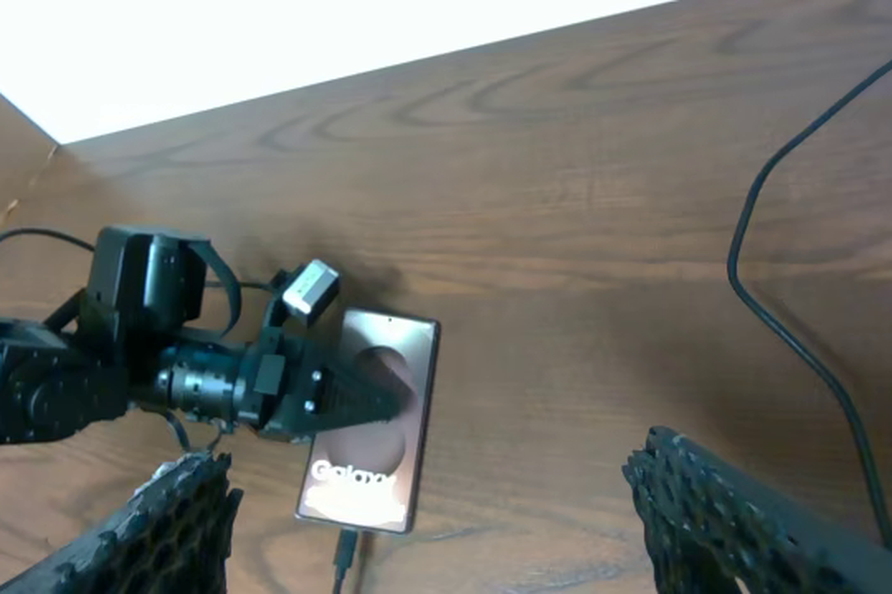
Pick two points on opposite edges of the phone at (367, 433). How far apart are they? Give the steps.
Actual span ~ 16.1 cm
Edge pixels: (353, 525), (387, 313)
Apparent span = sqrt((387 - 353)**2 + (525 - 313)**2) = 215 px
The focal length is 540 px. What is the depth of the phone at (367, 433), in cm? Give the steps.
Depth = focal length * actual span / apparent span = 540 * 16.1 / 215 = 40.4 cm
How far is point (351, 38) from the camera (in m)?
0.658
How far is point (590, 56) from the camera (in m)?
0.557
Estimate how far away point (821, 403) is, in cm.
31.3
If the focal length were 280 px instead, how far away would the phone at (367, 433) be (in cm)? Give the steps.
Depth = focal length * actual span / apparent span = 280 * 16.1 / 215 = 21.0 cm
